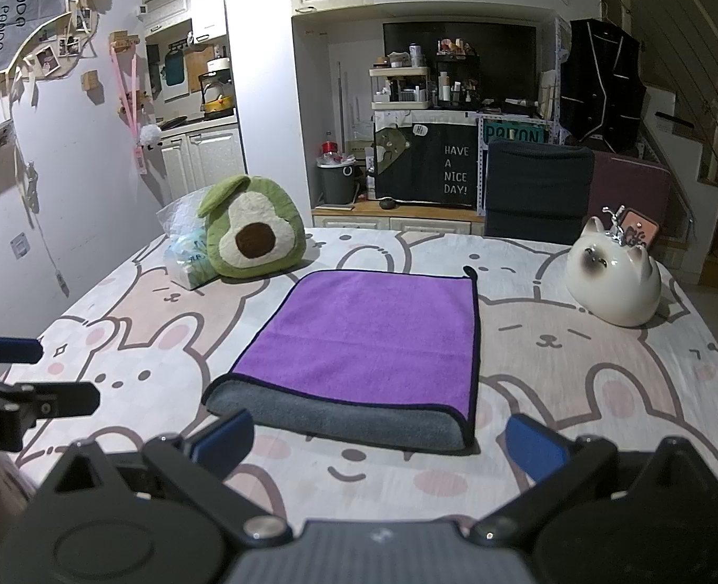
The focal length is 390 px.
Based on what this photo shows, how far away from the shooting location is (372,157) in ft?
7.820

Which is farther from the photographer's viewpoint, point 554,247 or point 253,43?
point 253,43

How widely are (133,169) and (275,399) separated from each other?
3.689 ft

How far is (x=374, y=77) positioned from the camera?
2.041 m

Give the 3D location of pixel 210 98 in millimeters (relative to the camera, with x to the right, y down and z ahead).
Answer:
(-1065, -1393, 2409)

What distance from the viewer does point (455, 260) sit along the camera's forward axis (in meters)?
0.672

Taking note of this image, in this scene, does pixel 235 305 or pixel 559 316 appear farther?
pixel 235 305

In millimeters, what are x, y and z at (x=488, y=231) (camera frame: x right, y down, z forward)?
(459, -222, 1337)

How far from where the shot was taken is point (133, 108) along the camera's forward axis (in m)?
1.034

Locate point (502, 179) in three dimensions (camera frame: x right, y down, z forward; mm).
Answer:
(475, -386, 1216)

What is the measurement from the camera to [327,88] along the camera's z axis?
2.376m

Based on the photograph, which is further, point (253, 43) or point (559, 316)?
point (253, 43)

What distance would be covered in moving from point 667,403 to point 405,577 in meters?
0.478

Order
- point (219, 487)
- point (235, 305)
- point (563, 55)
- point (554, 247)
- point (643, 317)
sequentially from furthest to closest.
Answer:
point (563, 55) > point (554, 247) > point (235, 305) > point (643, 317) > point (219, 487)

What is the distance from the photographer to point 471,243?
727 mm

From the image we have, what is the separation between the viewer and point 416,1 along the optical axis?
5.315 feet

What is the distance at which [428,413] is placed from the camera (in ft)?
1.202

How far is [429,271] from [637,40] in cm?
198.5

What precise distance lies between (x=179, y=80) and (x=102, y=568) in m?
3.481

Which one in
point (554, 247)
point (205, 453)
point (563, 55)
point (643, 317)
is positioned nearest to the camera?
point (205, 453)

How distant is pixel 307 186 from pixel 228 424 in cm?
237.3

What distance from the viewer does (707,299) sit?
5.663 ft

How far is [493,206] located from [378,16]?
5.235 feet
